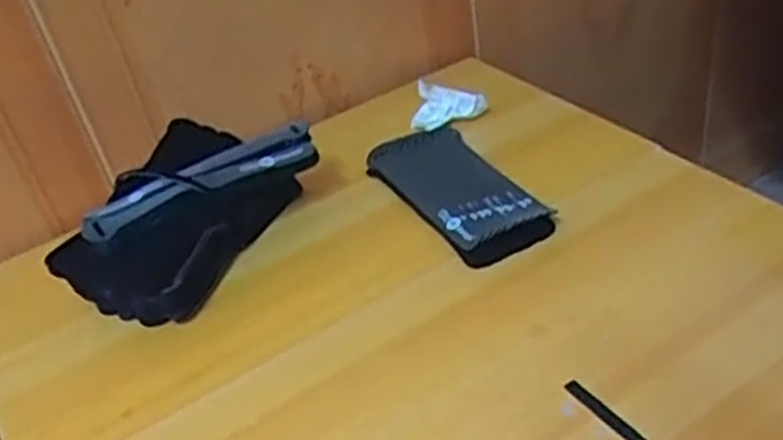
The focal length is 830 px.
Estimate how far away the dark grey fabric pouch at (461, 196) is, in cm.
74.4
